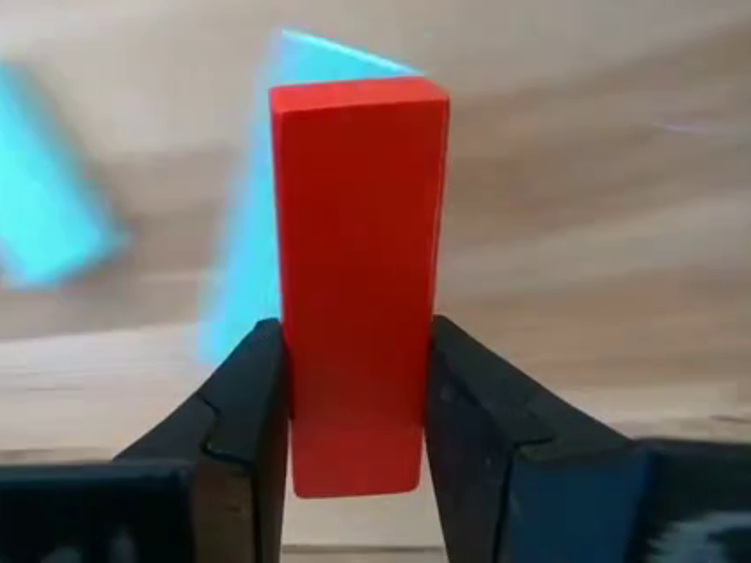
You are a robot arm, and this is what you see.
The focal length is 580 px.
the red block at (357, 279) distance from viewpoint: 86 mm.
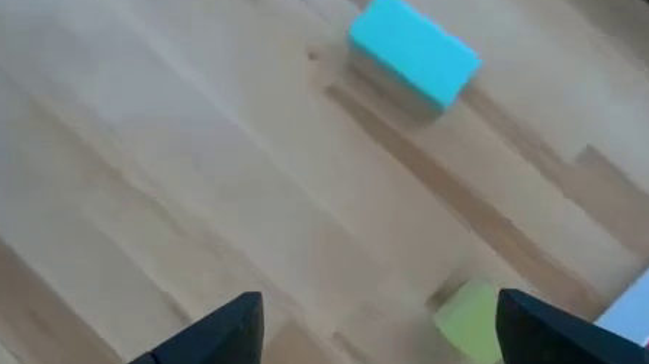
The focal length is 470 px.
the teal block at (414, 48) distance from viewpoint: 226 mm.
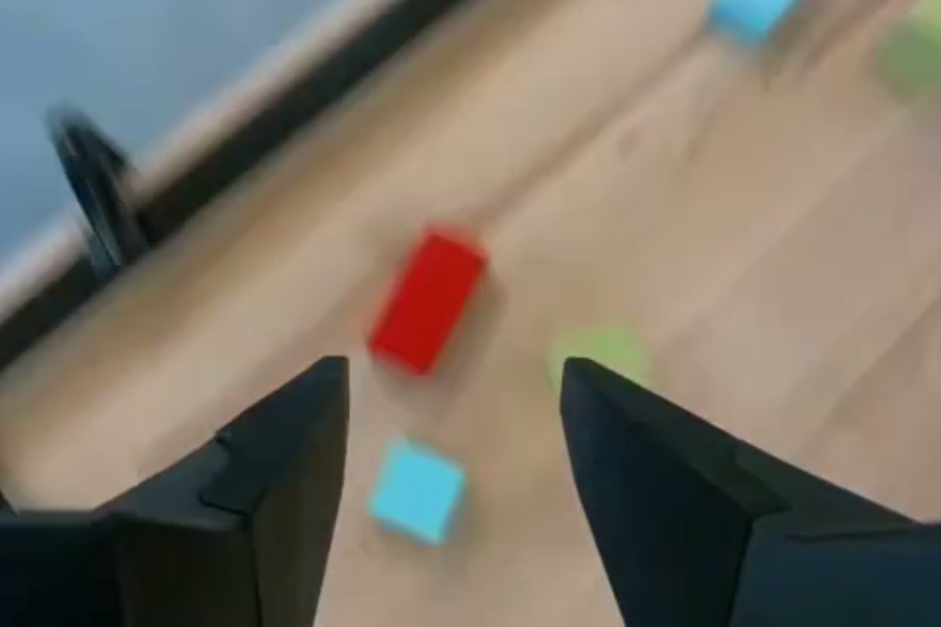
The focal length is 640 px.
the small teal block at (419, 490) distance from viewpoint: 244 mm.
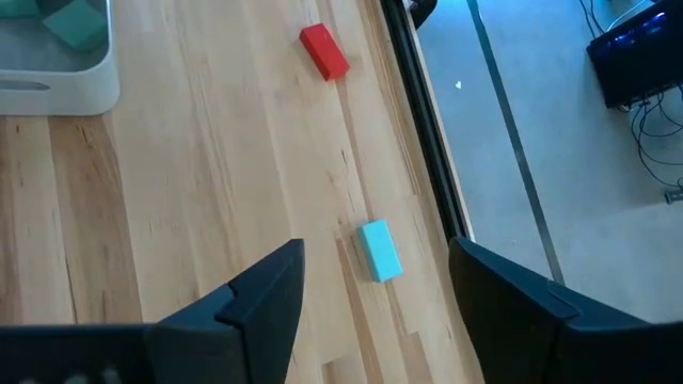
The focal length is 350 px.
the small light blue block at (380, 251) distance from viewpoint: 362 mm.
